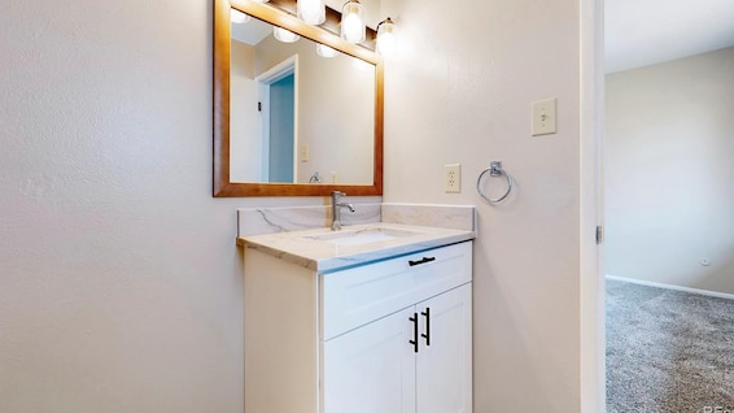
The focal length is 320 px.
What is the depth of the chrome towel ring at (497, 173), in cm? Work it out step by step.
Endpoints: (482, 170), (505, 198)
True span ≈ 14.0 cm
Apparent span = √((505 - 482)² + (198 - 170)²) = 36 px
Depth = focal length × true span / apparent span = 320 × 14.0 / 36 = 124.4 cm
